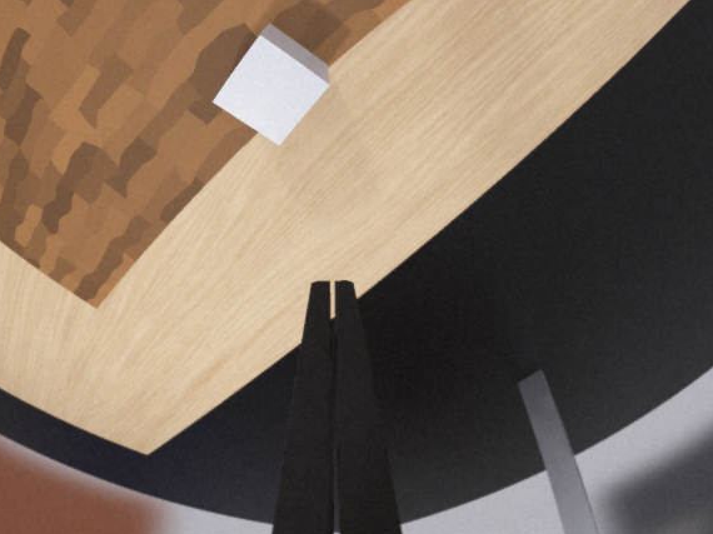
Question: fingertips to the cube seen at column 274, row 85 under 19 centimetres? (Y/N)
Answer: Y

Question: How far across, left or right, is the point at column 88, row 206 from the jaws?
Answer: 18.3 centimetres left

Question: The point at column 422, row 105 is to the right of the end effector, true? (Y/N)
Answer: Y

